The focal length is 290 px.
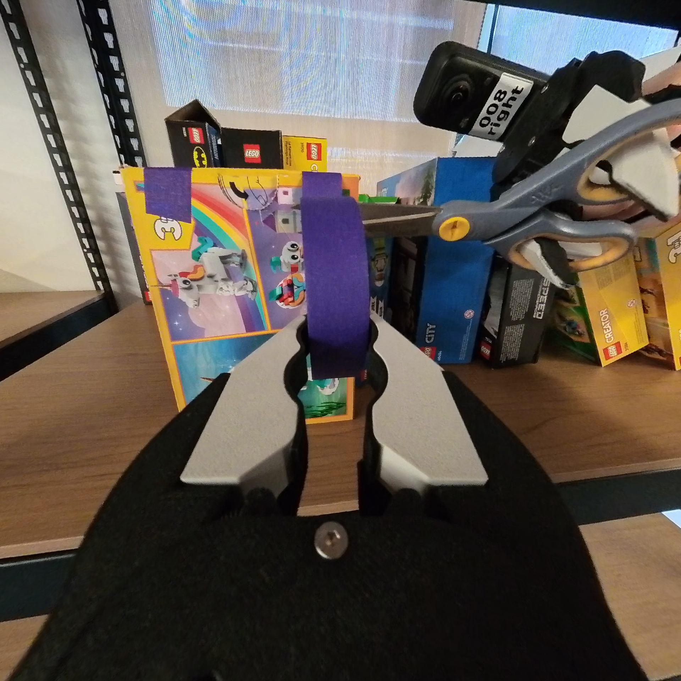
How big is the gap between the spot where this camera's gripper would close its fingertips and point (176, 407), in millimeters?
209

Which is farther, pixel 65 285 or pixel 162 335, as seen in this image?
pixel 65 285

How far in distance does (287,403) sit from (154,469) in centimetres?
3.4

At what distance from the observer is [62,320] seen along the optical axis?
0.502 metres

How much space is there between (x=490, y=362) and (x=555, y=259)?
0.680ft

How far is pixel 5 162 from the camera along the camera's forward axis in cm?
54.3

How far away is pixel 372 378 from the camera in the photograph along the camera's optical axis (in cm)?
10.9

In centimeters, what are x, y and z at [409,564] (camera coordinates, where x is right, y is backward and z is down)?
(1.1, -4.7, 3.7)

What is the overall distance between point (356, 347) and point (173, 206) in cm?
14.7

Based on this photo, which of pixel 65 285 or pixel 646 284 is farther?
pixel 65 285

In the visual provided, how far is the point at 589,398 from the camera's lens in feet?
0.967

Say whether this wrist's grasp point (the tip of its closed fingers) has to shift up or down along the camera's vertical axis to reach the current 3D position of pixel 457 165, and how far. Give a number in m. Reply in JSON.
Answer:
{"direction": "up", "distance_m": 0.150}

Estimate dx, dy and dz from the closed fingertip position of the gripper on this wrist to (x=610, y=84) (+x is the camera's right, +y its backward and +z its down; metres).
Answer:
(0.143, 0.002, -0.121)

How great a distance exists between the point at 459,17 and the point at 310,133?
36.1cm

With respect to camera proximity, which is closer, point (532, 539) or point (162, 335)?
point (532, 539)

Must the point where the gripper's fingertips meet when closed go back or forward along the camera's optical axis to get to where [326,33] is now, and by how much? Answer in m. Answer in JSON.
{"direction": "forward", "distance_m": 0.404}

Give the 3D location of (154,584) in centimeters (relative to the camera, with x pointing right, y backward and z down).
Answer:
(-2.9, -4.5, 3.9)

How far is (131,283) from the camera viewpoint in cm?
66.2

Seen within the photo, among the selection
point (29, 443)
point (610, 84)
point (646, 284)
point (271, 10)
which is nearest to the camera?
point (610, 84)

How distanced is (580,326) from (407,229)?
314 mm

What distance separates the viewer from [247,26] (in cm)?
52.7

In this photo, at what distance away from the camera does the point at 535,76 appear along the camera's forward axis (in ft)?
0.668

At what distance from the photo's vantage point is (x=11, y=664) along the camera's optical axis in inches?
18.54

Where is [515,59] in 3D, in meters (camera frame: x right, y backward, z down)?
(0.390, -0.636, -0.625)

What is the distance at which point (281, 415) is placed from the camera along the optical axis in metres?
0.079

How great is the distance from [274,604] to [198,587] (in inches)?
0.49

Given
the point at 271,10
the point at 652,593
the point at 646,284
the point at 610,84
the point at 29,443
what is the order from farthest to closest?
the point at 652,593 → the point at 271,10 → the point at 646,284 → the point at 29,443 → the point at 610,84
